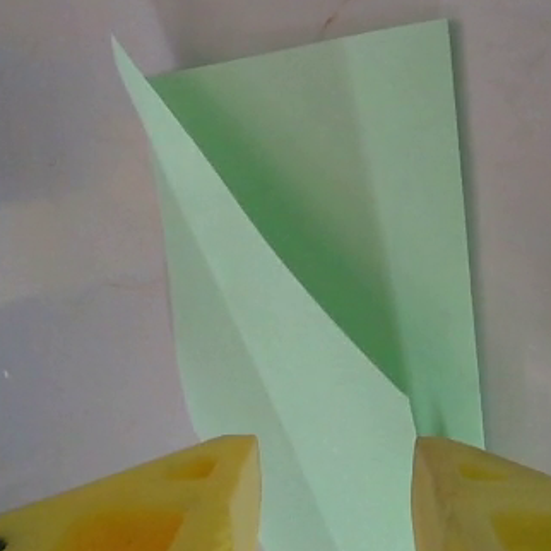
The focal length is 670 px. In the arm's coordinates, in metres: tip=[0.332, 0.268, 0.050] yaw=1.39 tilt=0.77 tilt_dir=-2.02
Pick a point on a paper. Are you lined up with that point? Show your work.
Paper: pixel (308, 159)
Going straight down, the gripper lands at: (474, 377)
Offset right in the image ≈ -0.041 m
Offset up in the image ≈ 0.034 m
Image right, in the arm's axes = (cos(yaw), sin(yaw)) = (cos(1.39), sin(1.39)) = (0.180, 0.984)
Image up, in the arm's axes = (-sin(yaw), cos(yaw)) = (-0.984, 0.180)
Move = offset right × image right + offset up × image up = -0.041 × (0.180, 0.984) + 0.034 × (-0.984, 0.180) = (-0.041, -0.034) m
New position = tip + move = (0.332, 0.268) + (-0.041, -0.034) = (0.291, 0.234) m
Distance to move = √((-0.041)² + (-0.034)²) = 0.053 m
Lined up (within 0.02 m)? 0.053 ≥ 0.02, so no
